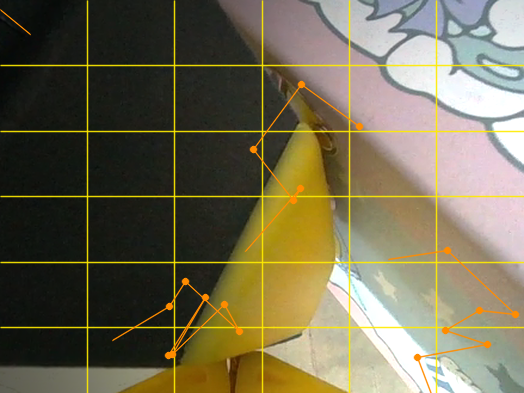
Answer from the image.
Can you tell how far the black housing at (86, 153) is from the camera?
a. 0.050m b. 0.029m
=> a
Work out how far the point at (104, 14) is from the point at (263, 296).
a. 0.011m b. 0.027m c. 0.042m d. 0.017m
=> c
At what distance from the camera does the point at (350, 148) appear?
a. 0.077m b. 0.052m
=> a
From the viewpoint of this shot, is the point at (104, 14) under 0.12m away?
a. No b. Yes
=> b
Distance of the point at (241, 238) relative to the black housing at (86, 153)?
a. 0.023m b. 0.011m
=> a
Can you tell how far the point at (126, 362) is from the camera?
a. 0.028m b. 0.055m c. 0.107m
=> b
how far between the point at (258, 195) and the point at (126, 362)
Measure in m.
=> 0.027m.
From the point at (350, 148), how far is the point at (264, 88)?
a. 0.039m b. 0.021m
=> b
